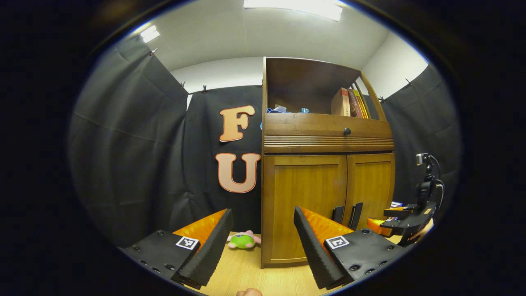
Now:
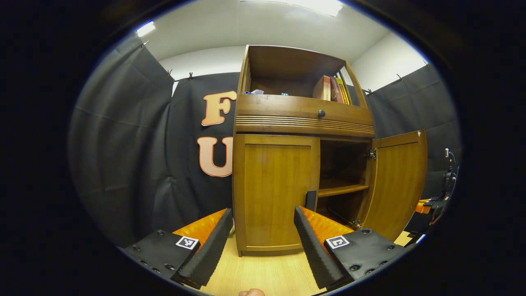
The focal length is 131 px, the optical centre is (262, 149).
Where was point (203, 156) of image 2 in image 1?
[222, 172]
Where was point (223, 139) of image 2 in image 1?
[243, 156]
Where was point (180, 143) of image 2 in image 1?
[197, 158]
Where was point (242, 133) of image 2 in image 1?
[271, 154]
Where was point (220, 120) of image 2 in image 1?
[238, 136]
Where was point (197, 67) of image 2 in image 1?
[211, 79]
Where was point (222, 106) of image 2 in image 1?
[240, 121]
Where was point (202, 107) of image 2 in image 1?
[219, 122]
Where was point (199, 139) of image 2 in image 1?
[217, 156]
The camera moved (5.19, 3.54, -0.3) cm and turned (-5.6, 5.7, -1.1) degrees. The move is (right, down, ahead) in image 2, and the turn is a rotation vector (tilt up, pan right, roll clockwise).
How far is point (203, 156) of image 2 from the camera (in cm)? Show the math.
Match in image 1: (222, 172)
Lens distortion: small
With the camera's turn undone = (222, 172) rotated by (5.6, -5.7, 1.1) degrees = (208, 159)
Parallax in x = 208 - 203 = 5 px, too small to triangulate
Depth by eye ≈ 93.3 cm
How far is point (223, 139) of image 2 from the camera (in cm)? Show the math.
Match in image 1: (243, 156)
Lens distortion: small
With the camera's turn undone = (243, 156) rotated by (5.6, -5.7, 1.1) degrees = (229, 143)
Parallax in x = 229 - 223 = 6 px, too small to triangulate
Depth by eye ≈ 94.2 cm
